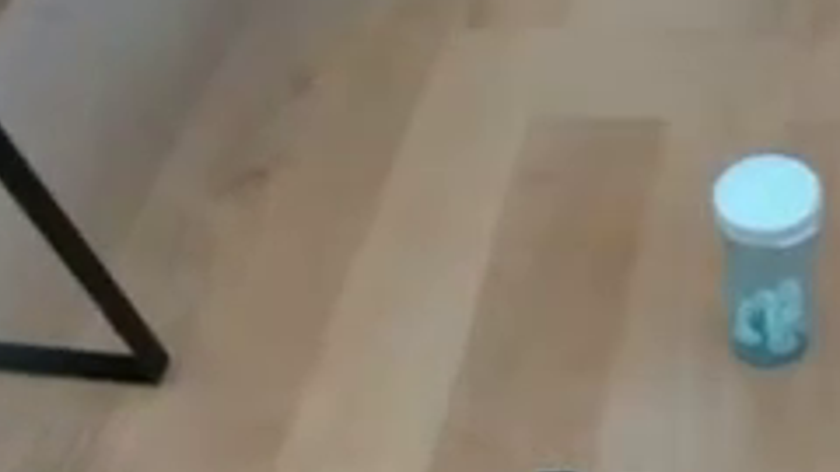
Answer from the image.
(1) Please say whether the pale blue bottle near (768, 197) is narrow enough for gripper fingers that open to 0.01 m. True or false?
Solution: False
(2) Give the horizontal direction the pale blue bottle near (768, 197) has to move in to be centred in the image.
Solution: left
